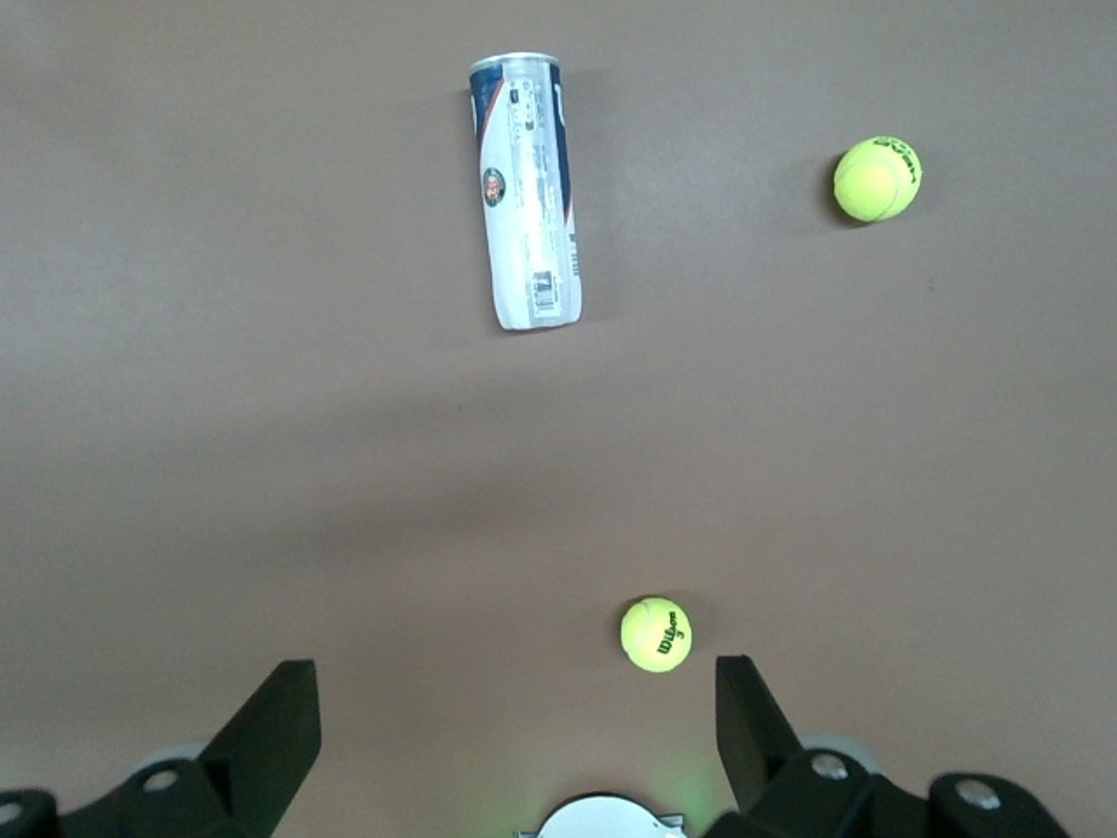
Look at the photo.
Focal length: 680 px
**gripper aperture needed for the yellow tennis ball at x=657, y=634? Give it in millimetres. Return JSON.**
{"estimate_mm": 66}

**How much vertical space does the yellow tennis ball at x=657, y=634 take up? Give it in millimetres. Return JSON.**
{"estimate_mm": 61}

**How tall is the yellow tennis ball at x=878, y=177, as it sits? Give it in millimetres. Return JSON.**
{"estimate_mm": 60}

